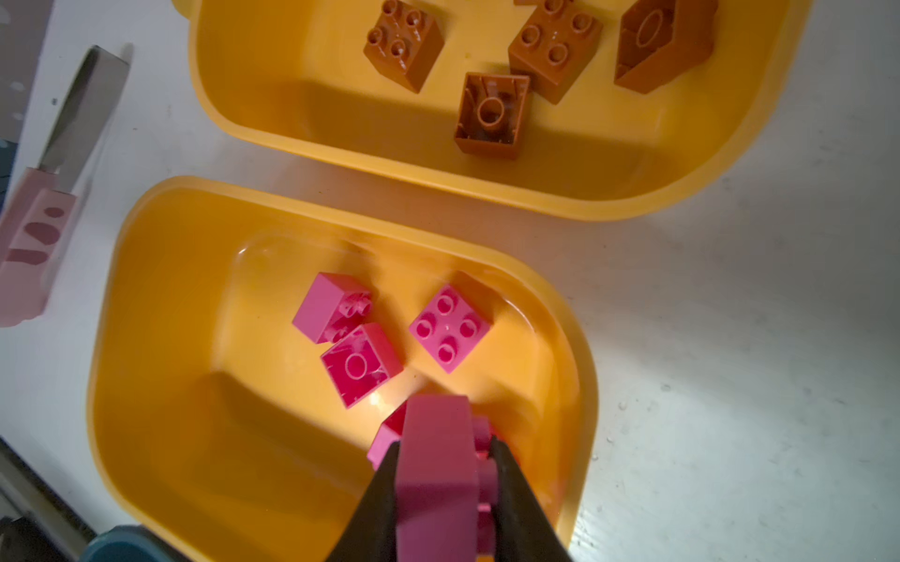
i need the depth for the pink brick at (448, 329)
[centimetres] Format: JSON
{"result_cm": 16.1}
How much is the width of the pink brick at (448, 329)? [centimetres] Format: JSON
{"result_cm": 3.1}
